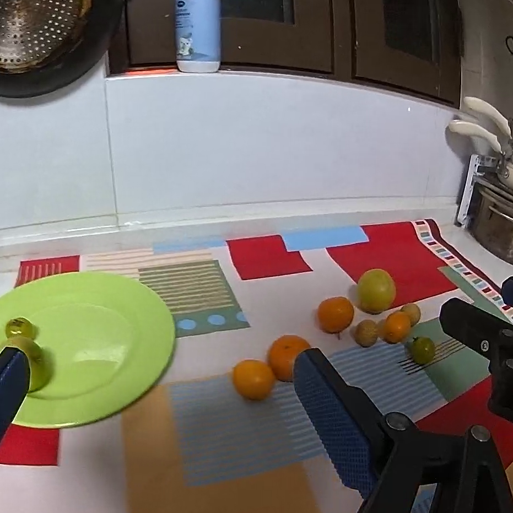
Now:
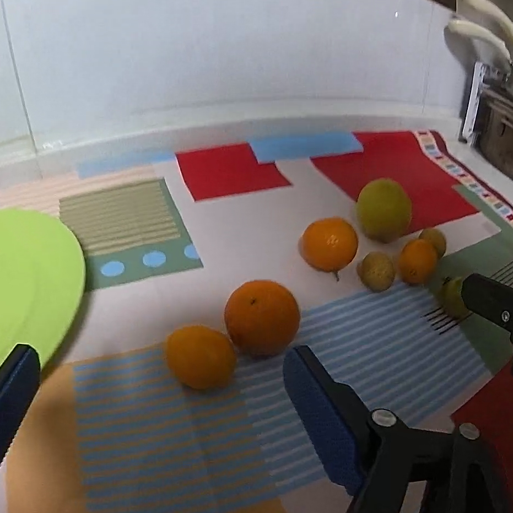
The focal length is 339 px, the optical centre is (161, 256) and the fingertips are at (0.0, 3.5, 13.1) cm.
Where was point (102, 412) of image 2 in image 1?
[190, 413]
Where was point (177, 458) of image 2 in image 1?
[241, 439]
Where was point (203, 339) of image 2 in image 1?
[256, 368]
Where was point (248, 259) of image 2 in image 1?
[280, 323]
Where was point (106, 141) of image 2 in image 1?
[175, 226]
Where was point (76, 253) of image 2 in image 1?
[166, 311]
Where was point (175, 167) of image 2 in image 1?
[226, 251]
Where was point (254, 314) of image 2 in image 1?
[287, 355]
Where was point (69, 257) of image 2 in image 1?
[160, 314]
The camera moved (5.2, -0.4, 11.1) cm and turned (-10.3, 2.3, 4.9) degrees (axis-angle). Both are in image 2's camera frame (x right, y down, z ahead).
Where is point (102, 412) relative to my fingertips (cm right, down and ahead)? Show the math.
Match in image 1: (190, 413)
Lens distortion: too large to triangulate
Depth ≈ 16.1 cm
Right of the camera ≈ -3.1 cm
Down from the camera ≈ 8.1 cm
Offset = (right, down, depth) - fingertips = (-3.1, 8.1, 16.1) - (0.0, 3.5, 13.1) = (-3.1, 4.6, 3.0) cm
Between the fingers? no
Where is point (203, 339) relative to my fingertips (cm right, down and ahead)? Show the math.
Match in image 1: (256, 368)
Lens distortion: too large to triangulate
Depth ≈ 15.9 cm
Right of the camera = (x - centre x) × depth / focal length = (203 - 161) × 15.9 / 339 = 2.0 cm
Down from the camera = (y - centre y) × depth / focal length = (339 - 256) × 15.9 / 339 = 3.9 cm
Offset = (right, down, depth) - fingertips = (2.0, 3.9, 15.9) - (0.0, 3.5, 13.1) = (2.0, 0.4, 2.8) cm
Between the fingers? no
